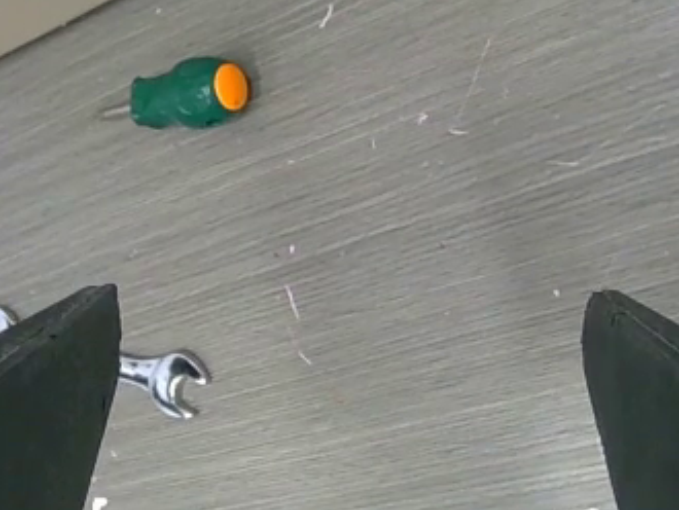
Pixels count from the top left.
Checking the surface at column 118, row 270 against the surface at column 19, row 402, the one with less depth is the surface at column 19, row 402.
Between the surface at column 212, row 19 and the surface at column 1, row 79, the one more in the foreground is the surface at column 212, row 19.
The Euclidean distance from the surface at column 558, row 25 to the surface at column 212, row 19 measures 0.177 m.
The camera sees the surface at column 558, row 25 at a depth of 0.332 m.
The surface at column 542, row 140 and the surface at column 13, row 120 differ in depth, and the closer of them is the surface at column 542, row 140.
